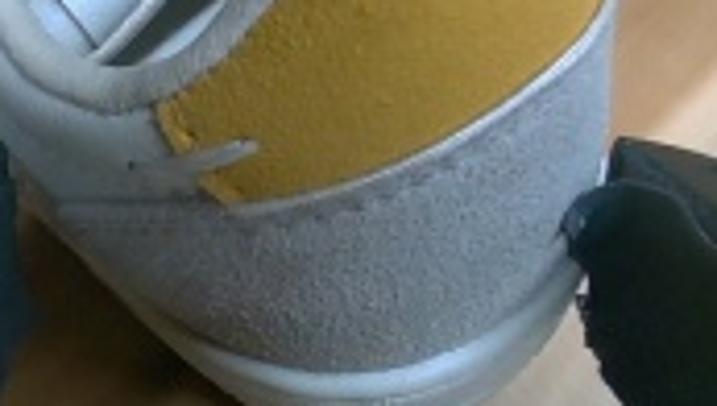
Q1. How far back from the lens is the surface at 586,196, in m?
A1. 0.100 m

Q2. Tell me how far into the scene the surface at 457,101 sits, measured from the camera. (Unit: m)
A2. 0.083 m

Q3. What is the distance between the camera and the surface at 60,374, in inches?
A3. 5.1 in

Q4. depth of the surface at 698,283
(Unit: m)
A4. 0.088 m

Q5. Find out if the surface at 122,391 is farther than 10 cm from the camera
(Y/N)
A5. Y

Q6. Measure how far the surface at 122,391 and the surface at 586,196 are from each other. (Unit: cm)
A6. 7.2 cm

